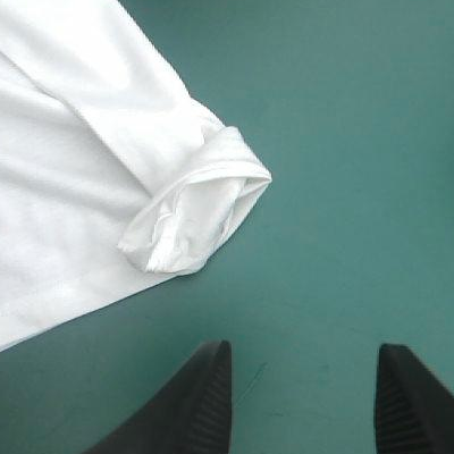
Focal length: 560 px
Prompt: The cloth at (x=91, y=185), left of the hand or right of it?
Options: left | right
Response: left

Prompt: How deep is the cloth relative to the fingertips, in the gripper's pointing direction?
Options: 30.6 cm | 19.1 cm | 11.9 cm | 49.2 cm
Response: 19.1 cm

